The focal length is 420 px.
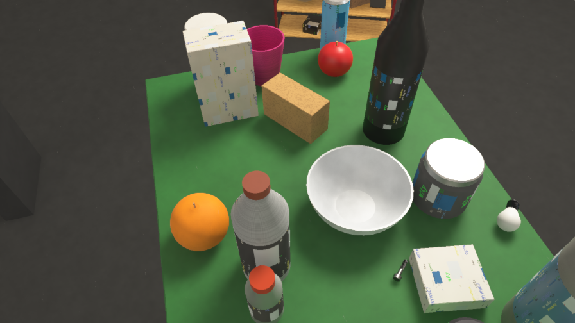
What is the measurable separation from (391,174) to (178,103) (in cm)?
43.2

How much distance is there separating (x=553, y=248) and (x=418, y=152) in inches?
49.74

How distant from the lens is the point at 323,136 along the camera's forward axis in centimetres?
76.2

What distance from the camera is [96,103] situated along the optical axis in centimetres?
221.7

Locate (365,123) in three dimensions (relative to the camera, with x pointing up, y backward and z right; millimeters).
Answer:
(68, -746, 138)

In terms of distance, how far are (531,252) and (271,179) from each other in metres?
0.404

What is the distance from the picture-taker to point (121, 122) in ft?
6.974

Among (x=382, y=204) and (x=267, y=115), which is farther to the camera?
(x=267, y=115)

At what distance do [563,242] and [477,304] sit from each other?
4.576ft

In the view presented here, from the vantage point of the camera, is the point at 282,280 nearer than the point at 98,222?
Yes

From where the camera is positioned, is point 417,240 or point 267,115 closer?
point 417,240

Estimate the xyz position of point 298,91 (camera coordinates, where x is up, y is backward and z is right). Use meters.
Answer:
(0.121, -0.733, 0.020)

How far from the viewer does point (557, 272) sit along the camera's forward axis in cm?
42.8

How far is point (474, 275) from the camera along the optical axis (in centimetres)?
55.7

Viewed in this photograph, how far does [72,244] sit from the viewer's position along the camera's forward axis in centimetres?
169.1

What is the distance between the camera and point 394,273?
0.583 m

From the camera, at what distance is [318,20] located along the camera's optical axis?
2.547m
